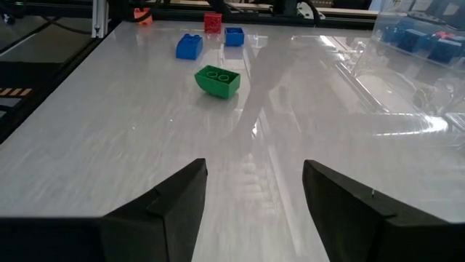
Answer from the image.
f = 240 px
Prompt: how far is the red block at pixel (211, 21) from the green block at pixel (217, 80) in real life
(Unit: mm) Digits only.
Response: 227

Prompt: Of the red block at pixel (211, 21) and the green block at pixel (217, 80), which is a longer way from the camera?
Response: red block

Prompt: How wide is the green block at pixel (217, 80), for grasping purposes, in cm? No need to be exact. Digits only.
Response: 4

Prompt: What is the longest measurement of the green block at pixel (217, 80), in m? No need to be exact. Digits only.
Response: 0.06

